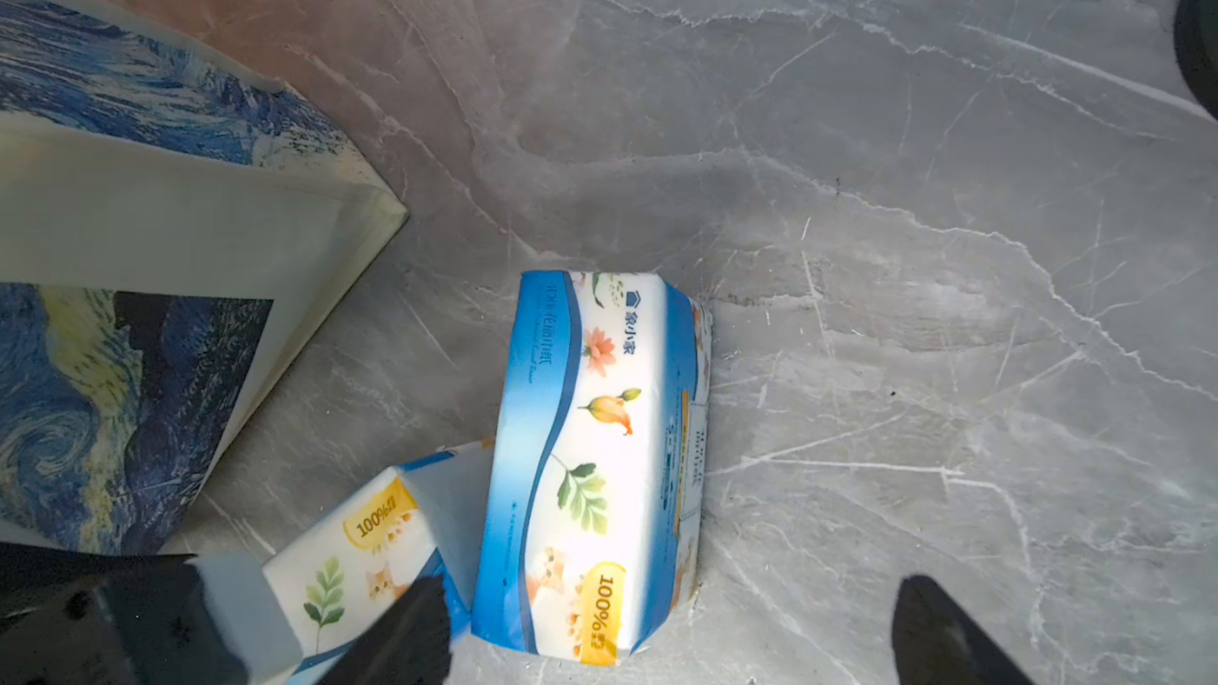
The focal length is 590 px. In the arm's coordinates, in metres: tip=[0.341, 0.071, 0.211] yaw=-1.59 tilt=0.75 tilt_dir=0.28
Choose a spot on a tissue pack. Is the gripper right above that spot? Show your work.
Tissue pack: pixel (600, 442)
Where the gripper would land: (787, 496)
Gap right in the picture ≈ -0.059 m
Gap up in the picture ≈ 0.024 m
Picture right, in the arm's axes = (cos(yaw), sin(yaw)) = (cos(-1.59), sin(-1.59)) = (-0.019, -1.000)
Picture up, in the arm's axes = (-sin(yaw), cos(yaw)) = (1.000, -0.019)
Move = gap right × picture right + gap up × picture up = -0.059 × (-0.019, -1.000) + 0.024 × (1.000, -0.019) = (0.025, 0.059) m
Goal = tip + move = (0.341, 0.071) + (0.025, 0.059) = (0.366, 0.130) m
Distance to move = √(0.025² + 0.059²) = 0.064 m
Lined up (within 0.02 m)? 0.064 ≥ 0.02, so no
